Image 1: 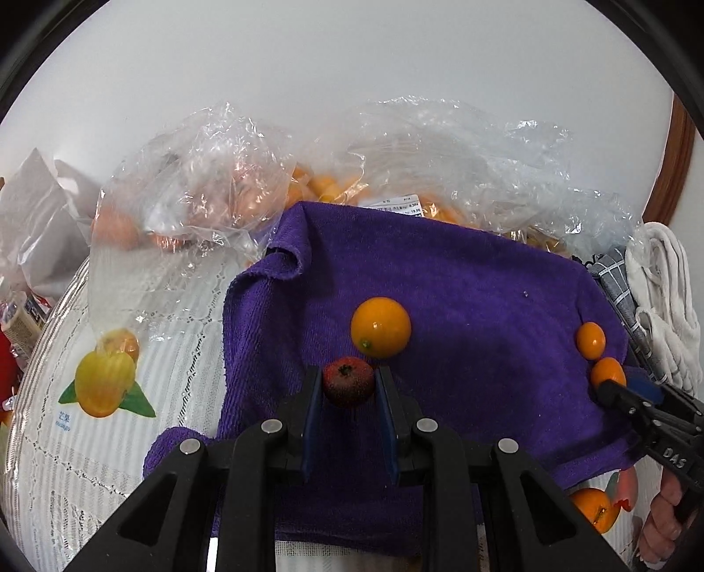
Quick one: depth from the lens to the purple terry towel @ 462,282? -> About 0.214 m
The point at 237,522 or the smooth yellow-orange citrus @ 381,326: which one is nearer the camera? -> The point at 237,522
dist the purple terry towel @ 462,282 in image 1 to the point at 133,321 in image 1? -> About 0.258 m
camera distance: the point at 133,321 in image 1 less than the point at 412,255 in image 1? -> Yes
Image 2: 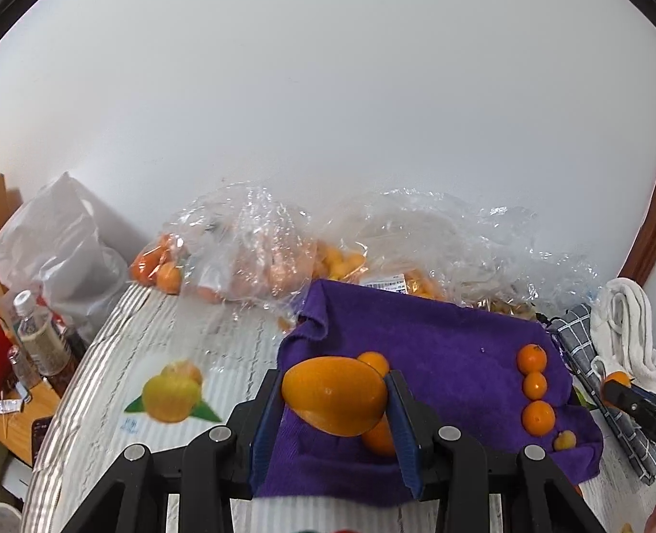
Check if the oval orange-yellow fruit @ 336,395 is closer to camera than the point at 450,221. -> Yes
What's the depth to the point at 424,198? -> About 0.370 m
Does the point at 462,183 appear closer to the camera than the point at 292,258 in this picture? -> No
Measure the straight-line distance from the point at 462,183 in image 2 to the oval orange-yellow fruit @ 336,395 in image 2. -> About 0.384 m
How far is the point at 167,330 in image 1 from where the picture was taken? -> About 0.149 m
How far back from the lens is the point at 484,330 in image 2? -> About 0.332 m
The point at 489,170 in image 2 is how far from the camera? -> About 0.373 m
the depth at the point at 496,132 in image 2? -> About 0.342 m
